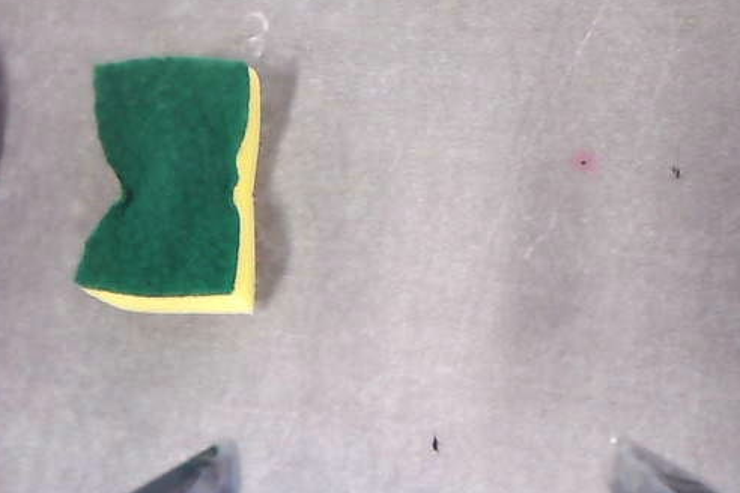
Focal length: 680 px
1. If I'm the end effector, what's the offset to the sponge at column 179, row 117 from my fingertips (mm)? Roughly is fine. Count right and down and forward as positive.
[-102, -51, 179]
